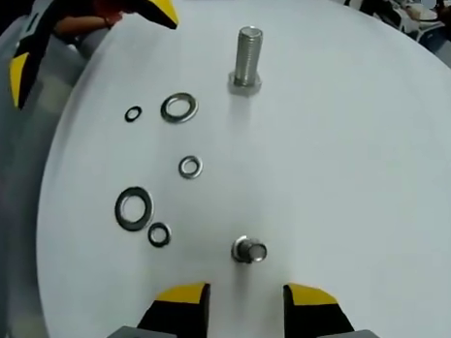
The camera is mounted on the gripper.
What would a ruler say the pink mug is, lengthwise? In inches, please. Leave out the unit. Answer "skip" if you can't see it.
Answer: skip
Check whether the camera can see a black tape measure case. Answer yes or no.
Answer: no
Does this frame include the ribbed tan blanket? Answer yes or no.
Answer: no
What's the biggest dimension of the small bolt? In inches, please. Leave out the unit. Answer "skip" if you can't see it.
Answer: 1.0
